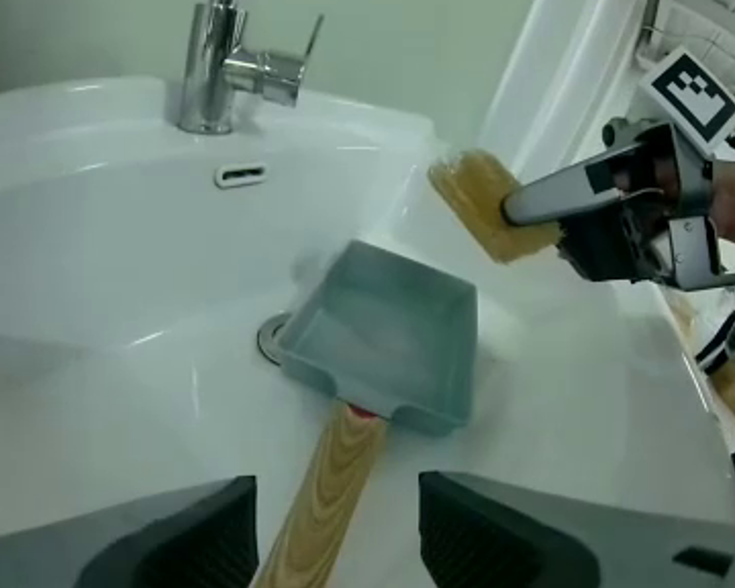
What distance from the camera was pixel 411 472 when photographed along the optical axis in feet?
0.672

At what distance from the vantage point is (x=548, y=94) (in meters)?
1.120

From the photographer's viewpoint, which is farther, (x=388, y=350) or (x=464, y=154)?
(x=388, y=350)

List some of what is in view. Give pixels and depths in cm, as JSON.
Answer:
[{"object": "drain", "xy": [278, 341], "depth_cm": 22.8}, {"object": "sponge", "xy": [470, 199], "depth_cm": 22.2}]

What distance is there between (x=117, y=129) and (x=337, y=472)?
302mm

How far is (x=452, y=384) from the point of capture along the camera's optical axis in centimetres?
27.5

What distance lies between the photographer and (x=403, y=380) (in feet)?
0.904

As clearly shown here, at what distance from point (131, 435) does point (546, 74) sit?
1634 mm

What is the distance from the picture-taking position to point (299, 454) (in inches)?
7.68

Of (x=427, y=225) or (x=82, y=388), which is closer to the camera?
(x=82, y=388)

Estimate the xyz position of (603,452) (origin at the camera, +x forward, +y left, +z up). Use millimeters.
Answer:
(240, -233, -146)

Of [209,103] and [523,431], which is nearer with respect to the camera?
[209,103]

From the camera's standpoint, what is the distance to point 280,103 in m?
0.240

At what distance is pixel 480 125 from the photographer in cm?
102.8

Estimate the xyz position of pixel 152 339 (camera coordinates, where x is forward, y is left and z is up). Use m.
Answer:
(0.214, 0.174, -0.034)

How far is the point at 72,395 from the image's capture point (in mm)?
151

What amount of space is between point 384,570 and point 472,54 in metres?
1.180

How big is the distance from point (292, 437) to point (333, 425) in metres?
0.050
